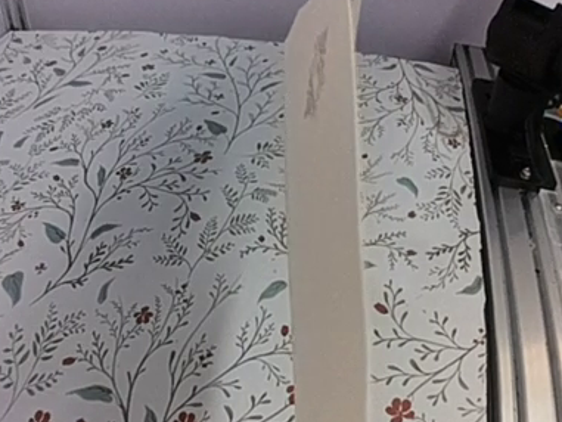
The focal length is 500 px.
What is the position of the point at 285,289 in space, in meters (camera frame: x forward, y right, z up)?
(0.360, 0.003, -0.057)

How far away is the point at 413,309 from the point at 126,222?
23.9 cm

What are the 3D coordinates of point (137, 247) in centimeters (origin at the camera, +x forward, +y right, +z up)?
(38.7, -11.3, -2.9)

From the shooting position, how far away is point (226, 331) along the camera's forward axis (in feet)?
1.095

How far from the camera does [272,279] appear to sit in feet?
1.200

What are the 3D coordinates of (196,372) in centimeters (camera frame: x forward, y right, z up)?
(31.0, -5.5, -10.4)

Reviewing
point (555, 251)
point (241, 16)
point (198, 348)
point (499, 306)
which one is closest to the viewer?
point (198, 348)

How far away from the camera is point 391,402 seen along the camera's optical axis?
0.295 m

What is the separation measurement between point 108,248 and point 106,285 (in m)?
0.037

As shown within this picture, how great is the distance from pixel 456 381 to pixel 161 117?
0.386 metres

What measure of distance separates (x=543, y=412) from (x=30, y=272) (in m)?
0.390

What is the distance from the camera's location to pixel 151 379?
0.305 metres

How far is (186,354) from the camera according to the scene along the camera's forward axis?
319 mm

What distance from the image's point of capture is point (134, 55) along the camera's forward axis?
0.630 metres

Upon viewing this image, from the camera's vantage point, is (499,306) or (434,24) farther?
(434,24)

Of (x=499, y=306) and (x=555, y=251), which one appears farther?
(x=555, y=251)

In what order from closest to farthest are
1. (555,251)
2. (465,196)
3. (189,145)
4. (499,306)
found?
(499,306) < (555,251) < (465,196) < (189,145)

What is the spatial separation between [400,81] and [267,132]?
0.630 ft

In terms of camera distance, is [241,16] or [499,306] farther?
[241,16]

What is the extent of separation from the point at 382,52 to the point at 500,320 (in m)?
0.474

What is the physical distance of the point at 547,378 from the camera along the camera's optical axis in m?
0.300

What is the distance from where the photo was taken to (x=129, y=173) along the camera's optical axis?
0.452m

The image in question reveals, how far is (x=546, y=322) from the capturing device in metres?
0.336
